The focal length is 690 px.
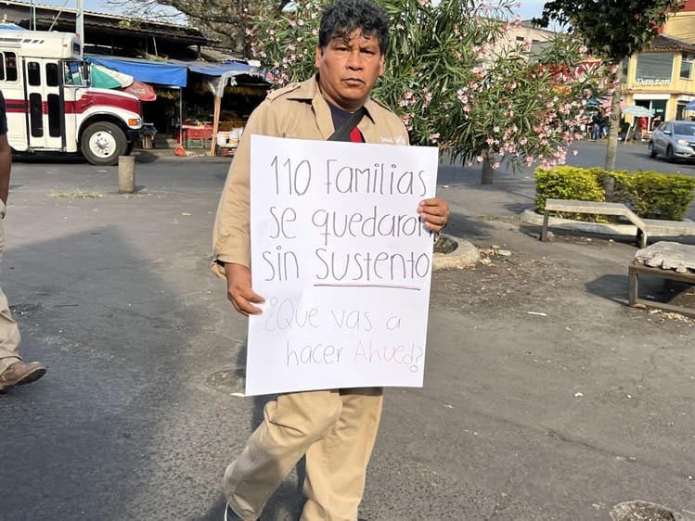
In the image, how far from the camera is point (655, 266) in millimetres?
6194

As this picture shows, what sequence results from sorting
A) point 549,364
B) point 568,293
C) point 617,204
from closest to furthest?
point 549,364 → point 568,293 → point 617,204

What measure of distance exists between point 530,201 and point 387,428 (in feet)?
36.0

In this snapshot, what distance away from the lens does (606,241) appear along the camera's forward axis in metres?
9.76

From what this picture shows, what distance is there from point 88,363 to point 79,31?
1699 cm

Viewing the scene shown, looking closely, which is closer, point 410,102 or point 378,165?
point 378,165

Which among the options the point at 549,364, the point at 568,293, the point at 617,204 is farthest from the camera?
the point at 617,204

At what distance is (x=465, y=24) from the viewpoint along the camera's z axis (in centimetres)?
714

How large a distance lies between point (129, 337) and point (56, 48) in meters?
13.5

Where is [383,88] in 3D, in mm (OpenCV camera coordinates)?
(367, -1746, 6992)

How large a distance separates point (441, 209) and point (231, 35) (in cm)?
2793

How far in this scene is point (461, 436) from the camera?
3.65 metres

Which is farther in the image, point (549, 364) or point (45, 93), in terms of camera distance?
point (45, 93)

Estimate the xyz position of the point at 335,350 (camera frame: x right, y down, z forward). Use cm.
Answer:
(-4, 33, 250)

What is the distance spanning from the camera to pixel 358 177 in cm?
239

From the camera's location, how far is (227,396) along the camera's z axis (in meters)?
4.04

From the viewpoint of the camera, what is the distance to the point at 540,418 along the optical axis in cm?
392

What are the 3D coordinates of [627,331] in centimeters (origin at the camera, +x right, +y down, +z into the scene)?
(232, 59, 571)

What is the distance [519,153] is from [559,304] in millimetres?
1950

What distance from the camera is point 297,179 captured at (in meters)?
2.31

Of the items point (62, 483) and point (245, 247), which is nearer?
point (245, 247)

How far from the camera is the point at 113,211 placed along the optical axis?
10432mm

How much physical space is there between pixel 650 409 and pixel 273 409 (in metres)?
2.68
